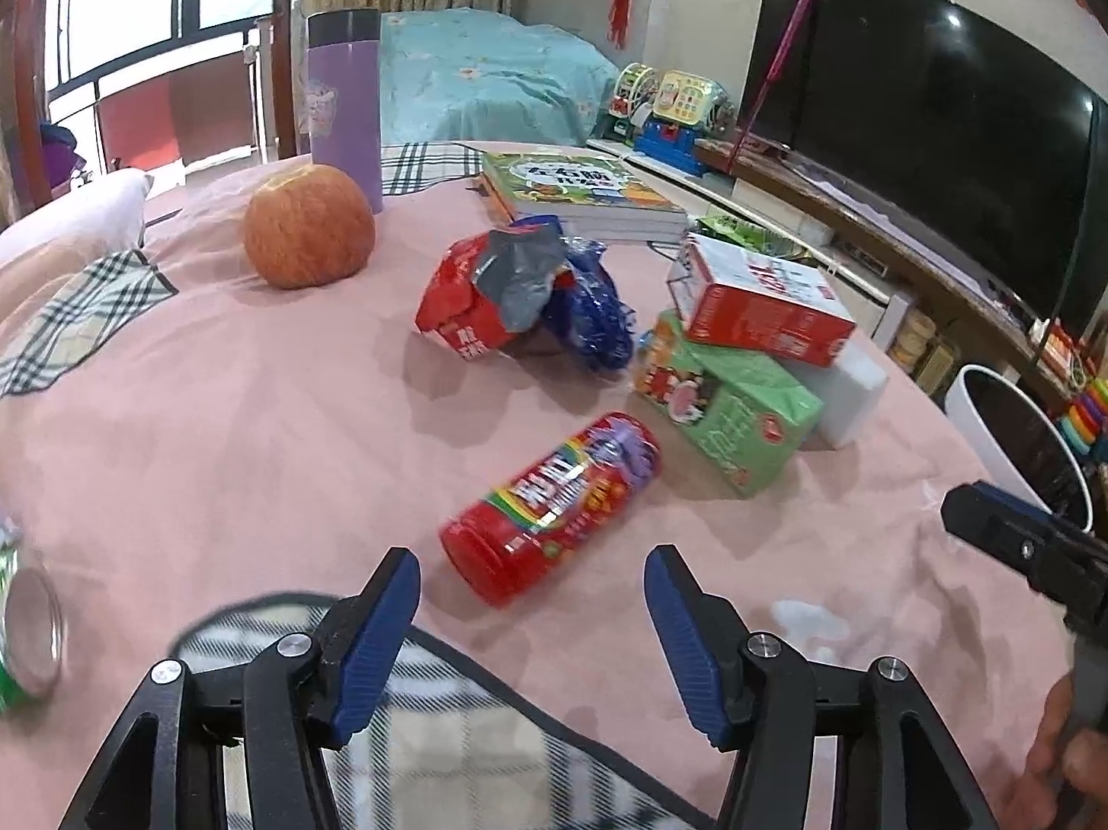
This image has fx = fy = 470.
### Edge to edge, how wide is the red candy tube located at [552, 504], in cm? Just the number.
3.3

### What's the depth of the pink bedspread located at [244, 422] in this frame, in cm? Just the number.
19.4

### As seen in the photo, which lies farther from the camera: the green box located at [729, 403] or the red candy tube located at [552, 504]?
green box

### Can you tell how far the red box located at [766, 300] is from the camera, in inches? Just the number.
6.9

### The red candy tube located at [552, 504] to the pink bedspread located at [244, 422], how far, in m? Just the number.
0.150

